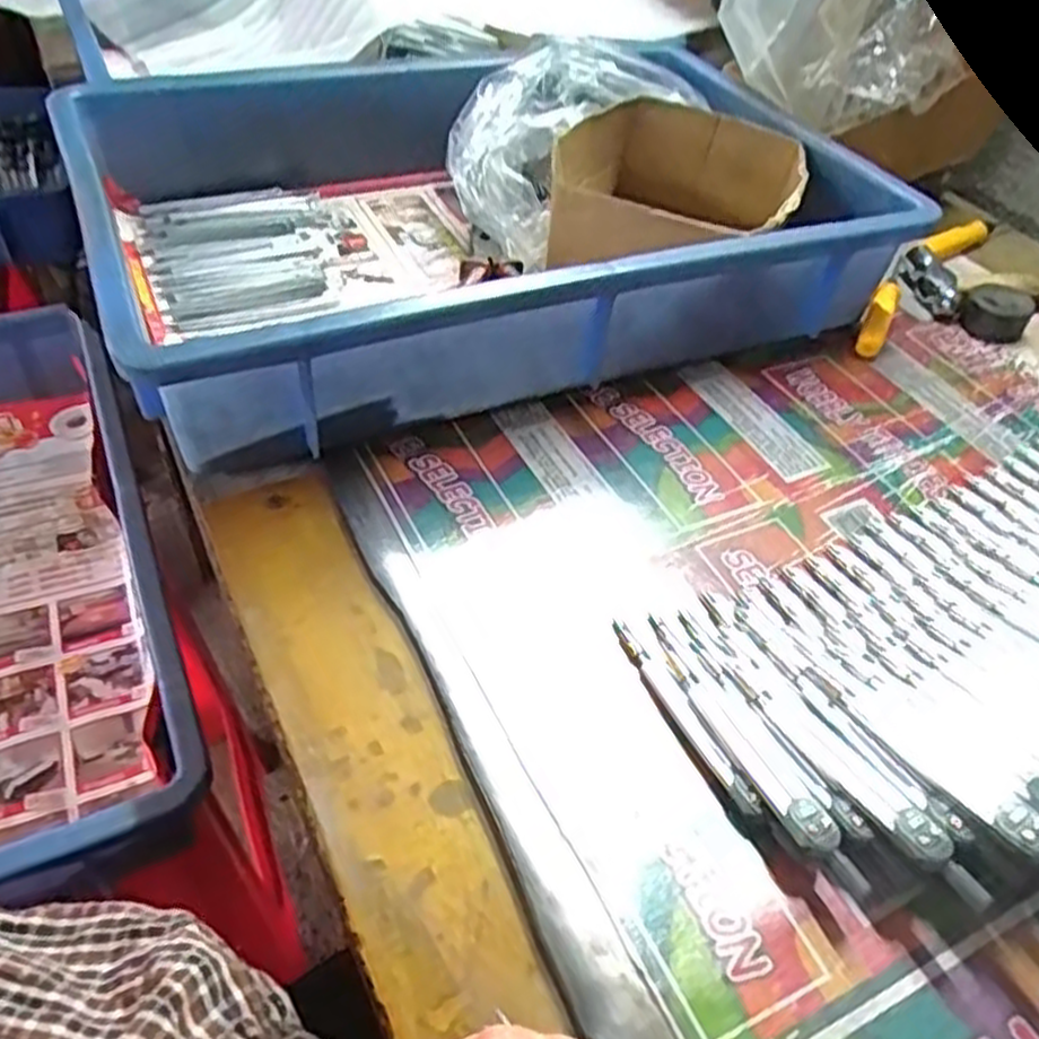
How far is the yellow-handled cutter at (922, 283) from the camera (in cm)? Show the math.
Opposite edges: (970, 221), (873, 359)
Physical size parallel to the image plane ≈ 10.9 cm
Size in pixels = √((970 − 873)² + (359 − 221)²) = 169 px
Focal length ≈ 860 px
Distance from the camera = focal length × physical size ÷ size in pixels = 860 × 10.9 ÷ 169 = 55.5 cm
